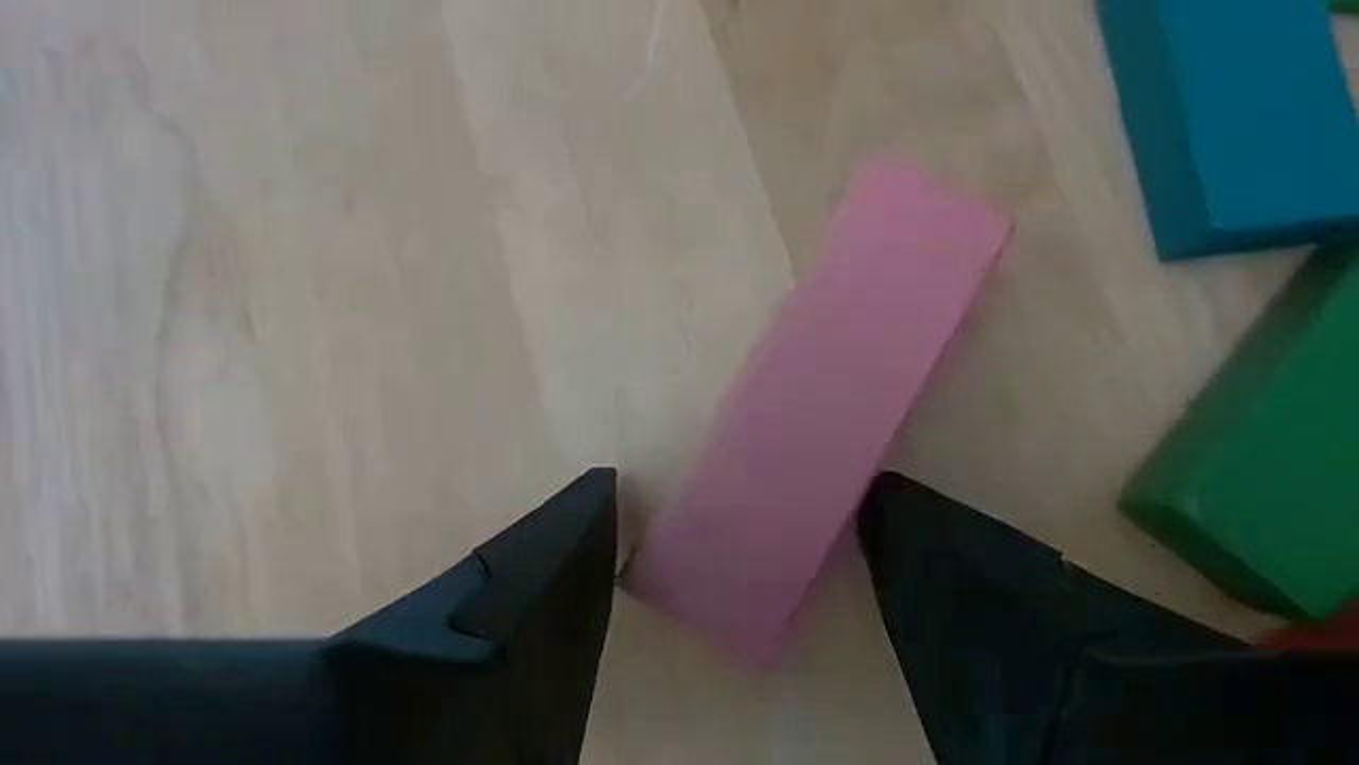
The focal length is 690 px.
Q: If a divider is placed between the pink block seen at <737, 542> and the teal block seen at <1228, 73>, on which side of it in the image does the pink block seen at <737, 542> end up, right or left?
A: left
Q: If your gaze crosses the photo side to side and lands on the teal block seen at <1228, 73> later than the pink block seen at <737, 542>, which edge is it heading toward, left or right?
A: right
